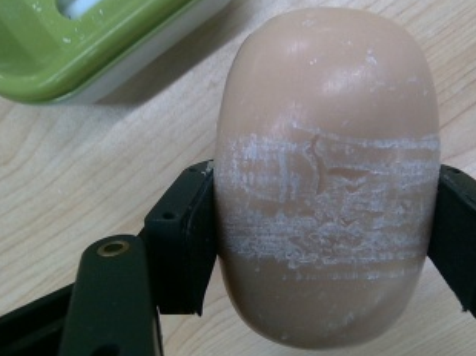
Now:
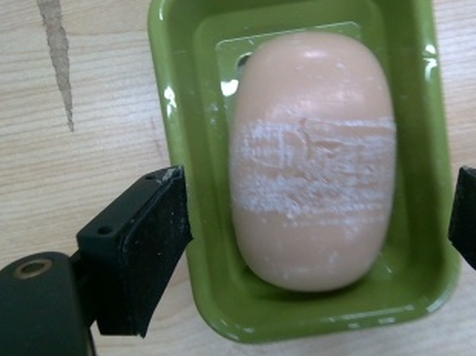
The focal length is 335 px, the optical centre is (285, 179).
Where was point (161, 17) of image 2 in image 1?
out of view
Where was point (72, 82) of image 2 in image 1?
out of view
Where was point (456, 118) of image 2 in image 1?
out of view
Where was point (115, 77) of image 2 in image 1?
out of view
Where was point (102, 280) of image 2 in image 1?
on the gripper
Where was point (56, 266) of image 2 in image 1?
on the gripper
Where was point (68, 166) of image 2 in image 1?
out of view
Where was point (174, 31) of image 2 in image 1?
out of view
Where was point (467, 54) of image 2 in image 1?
out of view
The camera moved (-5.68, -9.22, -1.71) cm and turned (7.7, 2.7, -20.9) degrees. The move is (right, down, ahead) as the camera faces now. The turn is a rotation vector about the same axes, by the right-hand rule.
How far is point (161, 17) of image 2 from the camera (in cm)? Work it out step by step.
Same point in image 1: out of view, so can't triangulate
Depth by eye ~ 10.6 cm
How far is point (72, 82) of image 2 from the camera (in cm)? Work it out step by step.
Same point in image 1: out of view, so can't triangulate
Depth by eye ~ 14.1 cm
